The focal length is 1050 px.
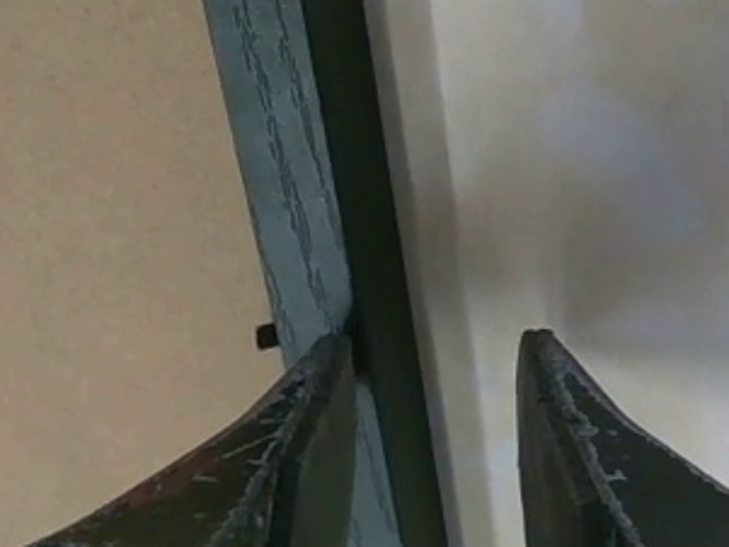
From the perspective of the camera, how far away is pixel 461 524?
0.182 meters

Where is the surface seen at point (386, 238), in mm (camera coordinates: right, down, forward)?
(4, -5, 154)

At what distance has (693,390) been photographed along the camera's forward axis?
147 mm

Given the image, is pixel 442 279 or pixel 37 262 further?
pixel 37 262

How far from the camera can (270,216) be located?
154 millimetres

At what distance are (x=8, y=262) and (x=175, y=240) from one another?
4.0 cm

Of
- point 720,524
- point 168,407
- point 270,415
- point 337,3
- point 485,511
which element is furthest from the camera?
point 168,407

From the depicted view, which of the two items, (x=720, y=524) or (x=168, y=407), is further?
(x=168, y=407)

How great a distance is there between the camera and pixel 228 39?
143mm

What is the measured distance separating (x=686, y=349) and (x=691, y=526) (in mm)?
68

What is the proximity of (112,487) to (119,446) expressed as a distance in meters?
0.013

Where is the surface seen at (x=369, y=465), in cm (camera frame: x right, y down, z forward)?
(0.1, 3.0, 16.9)

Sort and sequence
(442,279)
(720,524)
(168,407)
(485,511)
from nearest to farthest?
(720,524), (442,279), (485,511), (168,407)

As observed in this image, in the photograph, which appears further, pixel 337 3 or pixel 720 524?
pixel 337 3

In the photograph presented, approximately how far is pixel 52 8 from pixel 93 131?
21mm

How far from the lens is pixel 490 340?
159 millimetres

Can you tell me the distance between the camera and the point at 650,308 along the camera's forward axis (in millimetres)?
143

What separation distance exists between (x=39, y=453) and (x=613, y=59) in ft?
0.493

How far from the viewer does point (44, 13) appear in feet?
0.532

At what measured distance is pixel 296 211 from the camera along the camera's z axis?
151 millimetres

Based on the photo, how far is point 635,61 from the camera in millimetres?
126

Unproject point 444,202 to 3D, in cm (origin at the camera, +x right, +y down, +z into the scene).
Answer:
(1.2, -1.0, 15.0)

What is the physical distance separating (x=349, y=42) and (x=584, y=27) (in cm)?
3.2
